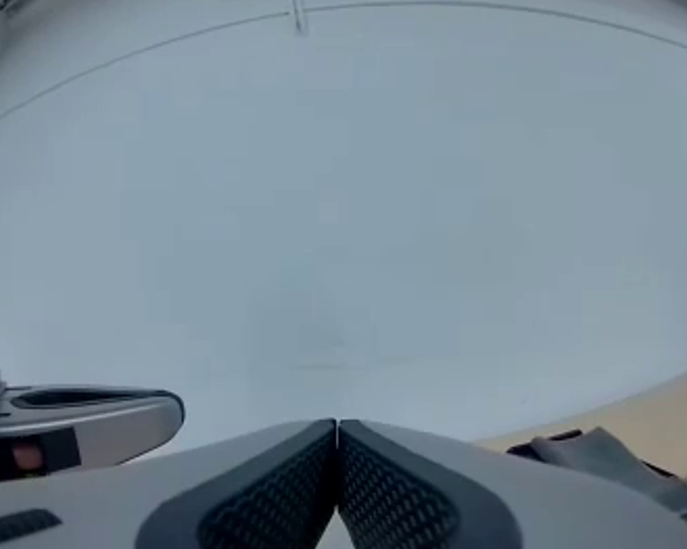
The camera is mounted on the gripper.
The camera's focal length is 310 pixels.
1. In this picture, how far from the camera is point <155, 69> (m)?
about 0.862 m
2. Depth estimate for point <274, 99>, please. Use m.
about 0.818 m
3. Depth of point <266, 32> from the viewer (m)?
about 0.858 m
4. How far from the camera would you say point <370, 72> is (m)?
about 0.818 m
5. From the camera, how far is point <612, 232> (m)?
about 0.716 m
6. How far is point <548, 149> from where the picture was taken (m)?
about 0.761 m
